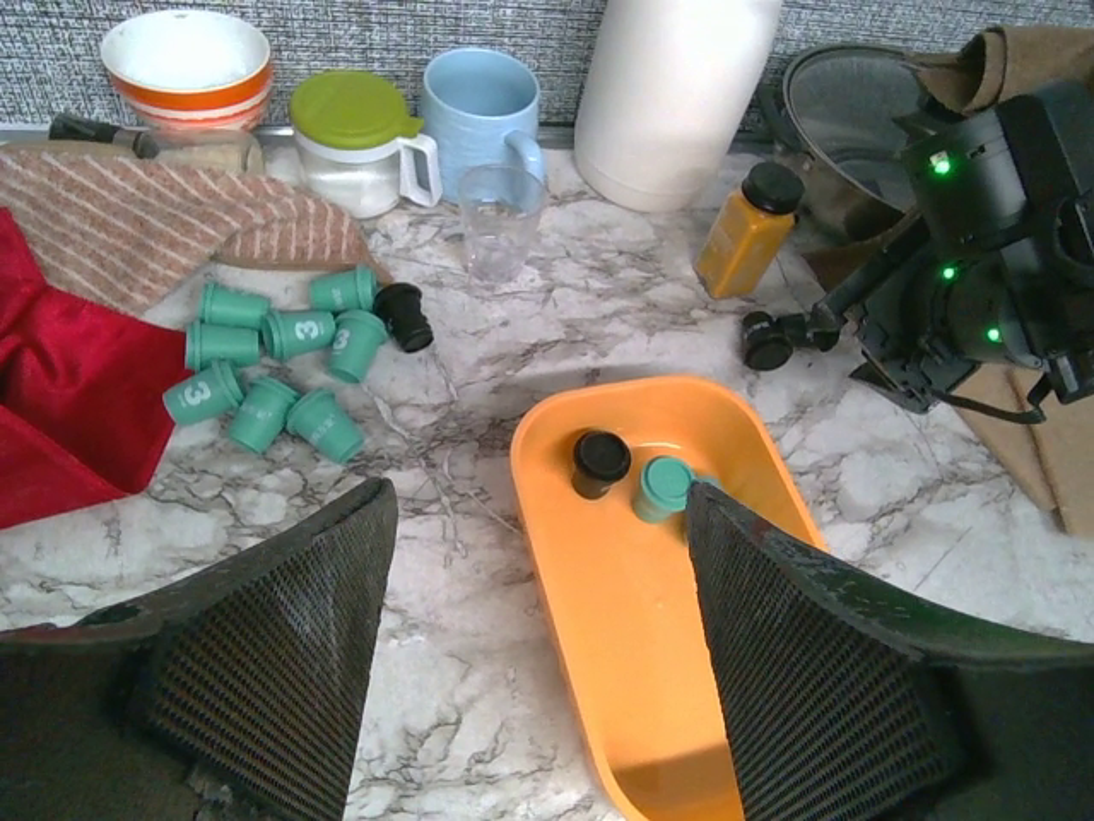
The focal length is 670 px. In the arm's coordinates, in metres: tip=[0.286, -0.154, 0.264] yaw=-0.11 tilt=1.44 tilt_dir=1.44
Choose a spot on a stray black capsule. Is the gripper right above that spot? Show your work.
Stray black capsule: at (407, 317)
Going straight down, the gripper lands at: (454, 696)
Offset right in the picture: about -0.052 m
Offset up in the picture: about 0.239 m
Picture right, in the arm's axes = (cos(yaw), sin(yaw)) = (cos(-0.11), sin(-0.11)) = (0.994, -0.110)
Picture up, in the arm's axes = (-sin(yaw), cos(yaw)) = (0.110, 0.994)
Move = offset right * picture right + offset up * picture up = -0.052 * (0.994, -0.110) + 0.239 * (0.110, 0.994) = (-0.025, 0.243) m
New position = tip + move = (0.286, -0.154) + (-0.025, 0.243) = (0.261, 0.089) m
Distance to move = sqrt((-0.025)^2 + 0.243^2) = 0.244 m
Lined up (within 0.02 m)? 0.244 >= 0.02, so no
